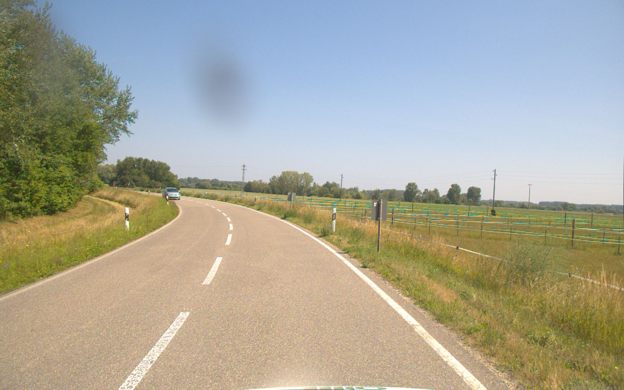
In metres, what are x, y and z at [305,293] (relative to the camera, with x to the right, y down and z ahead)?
(-0.17, 1.47, 7.94)

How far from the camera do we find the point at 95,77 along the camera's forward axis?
4798 centimetres

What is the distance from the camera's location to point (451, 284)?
905cm

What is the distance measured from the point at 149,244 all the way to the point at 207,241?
5.64 feet

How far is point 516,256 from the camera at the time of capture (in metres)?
9.92

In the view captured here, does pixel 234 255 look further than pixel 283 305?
Yes

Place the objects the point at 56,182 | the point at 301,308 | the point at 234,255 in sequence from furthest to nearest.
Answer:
the point at 56,182 > the point at 234,255 > the point at 301,308

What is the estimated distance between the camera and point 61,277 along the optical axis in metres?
9.77

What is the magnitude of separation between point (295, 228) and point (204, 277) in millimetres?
12291

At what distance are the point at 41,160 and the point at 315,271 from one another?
29012mm

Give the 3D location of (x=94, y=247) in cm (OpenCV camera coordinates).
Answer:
(-569, 136, 1343)

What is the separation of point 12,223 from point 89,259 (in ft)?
70.5

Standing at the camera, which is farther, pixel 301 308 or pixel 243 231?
pixel 243 231

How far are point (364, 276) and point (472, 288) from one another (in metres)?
2.04

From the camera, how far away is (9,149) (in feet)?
82.7

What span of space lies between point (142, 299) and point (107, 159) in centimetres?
4503

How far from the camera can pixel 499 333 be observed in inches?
214

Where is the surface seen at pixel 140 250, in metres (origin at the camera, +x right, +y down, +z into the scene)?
(-4.72, 1.49, 14.07)

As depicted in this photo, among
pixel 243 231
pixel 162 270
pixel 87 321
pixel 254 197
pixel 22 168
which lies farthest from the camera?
pixel 254 197

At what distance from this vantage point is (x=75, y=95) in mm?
46185

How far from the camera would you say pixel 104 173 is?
51.9m

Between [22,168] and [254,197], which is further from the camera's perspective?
[254,197]

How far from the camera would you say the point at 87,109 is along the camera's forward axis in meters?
48.5
